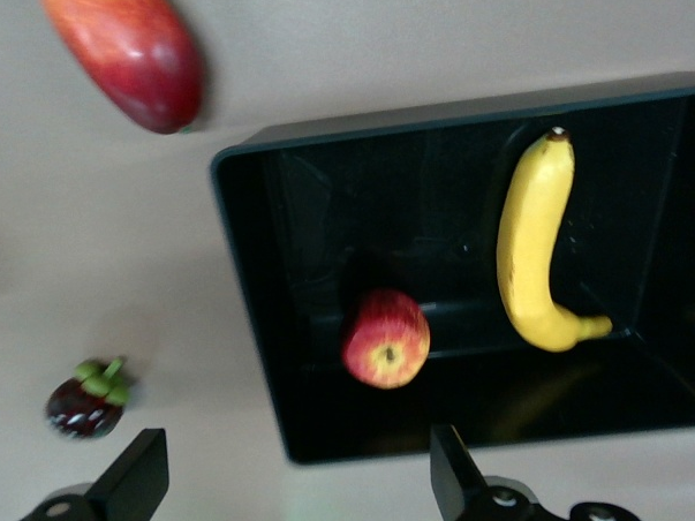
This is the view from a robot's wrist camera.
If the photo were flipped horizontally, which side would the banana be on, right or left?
left
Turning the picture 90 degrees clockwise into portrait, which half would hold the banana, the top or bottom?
bottom
